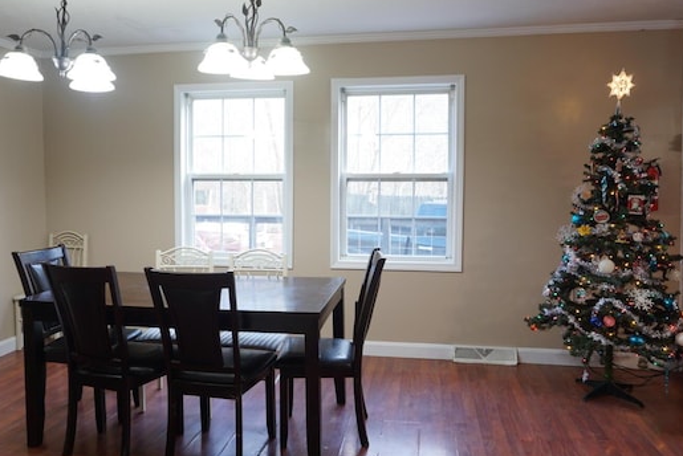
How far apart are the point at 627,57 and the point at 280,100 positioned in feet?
8.44

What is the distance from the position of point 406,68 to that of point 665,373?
2696mm

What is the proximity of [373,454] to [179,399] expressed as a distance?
3.45ft

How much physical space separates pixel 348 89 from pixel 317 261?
4.54 feet

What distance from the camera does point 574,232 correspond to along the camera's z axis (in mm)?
3677

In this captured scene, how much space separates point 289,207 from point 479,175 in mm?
1484

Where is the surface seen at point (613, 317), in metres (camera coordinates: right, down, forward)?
(1.62, 0.53, 3.44)

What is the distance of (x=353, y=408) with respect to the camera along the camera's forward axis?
338 cm

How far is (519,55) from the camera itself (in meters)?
4.16

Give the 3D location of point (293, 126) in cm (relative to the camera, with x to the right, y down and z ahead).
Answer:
(-38, -80, 441)

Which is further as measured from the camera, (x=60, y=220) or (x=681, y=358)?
(x=60, y=220)

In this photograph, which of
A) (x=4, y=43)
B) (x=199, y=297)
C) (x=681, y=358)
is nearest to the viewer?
(x=199, y=297)

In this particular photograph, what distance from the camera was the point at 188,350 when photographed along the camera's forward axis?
98.3 inches

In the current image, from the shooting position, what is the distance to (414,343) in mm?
4407

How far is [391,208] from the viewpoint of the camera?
4.46 metres

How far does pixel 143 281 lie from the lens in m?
3.27

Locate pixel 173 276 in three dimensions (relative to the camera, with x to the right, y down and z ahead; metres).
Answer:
(-0.72, 0.21, 2.38)

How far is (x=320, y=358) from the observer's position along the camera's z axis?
9.13 ft

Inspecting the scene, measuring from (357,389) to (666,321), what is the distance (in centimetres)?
196

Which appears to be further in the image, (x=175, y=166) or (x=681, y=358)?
(x=175, y=166)

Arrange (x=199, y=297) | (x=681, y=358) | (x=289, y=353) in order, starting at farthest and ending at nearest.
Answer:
(x=681, y=358), (x=289, y=353), (x=199, y=297)

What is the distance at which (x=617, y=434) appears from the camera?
3103 millimetres
